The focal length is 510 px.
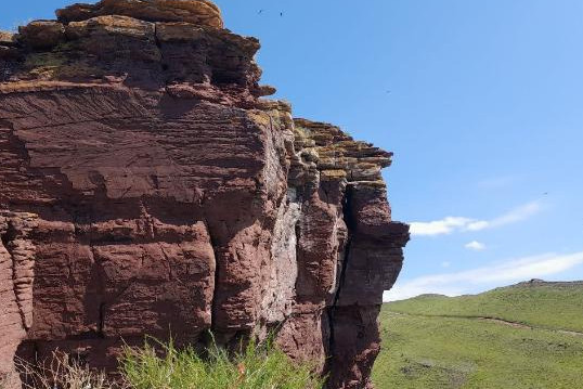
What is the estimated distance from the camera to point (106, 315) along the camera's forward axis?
31.2ft

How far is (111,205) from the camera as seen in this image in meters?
9.88

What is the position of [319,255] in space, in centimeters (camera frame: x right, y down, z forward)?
(98, 216, 1812)

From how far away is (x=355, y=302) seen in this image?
21663 millimetres

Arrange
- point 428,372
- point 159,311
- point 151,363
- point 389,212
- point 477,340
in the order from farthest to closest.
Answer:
point 477,340 > point 428,372 > point 389,212 > point 159,311 > point 151,363

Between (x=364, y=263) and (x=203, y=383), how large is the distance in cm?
1603

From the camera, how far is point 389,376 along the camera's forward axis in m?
50.3

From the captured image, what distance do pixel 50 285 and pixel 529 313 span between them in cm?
6933

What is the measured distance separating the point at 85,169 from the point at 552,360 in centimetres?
5425

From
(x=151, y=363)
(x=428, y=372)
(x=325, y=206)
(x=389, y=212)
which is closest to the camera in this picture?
(x=151, y=363)

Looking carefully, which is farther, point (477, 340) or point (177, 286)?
point (477, 340)

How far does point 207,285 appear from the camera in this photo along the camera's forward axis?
9932 mm

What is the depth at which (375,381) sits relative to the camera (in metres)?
49.3

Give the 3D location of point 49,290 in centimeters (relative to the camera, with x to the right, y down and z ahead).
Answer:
(-451, 180, 942)

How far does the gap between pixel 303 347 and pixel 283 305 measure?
3.10 meters

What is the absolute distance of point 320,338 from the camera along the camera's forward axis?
1895 centimetres

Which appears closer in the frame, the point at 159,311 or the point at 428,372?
the point at 159,311

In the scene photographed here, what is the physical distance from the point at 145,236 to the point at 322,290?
9.55 meters

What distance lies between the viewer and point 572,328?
59.9 meters

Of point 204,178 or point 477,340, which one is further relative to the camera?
point 477,340

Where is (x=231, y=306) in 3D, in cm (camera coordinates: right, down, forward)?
(-122, 226, 1028)

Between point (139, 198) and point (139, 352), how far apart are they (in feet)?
9.53

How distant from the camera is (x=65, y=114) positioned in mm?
9884
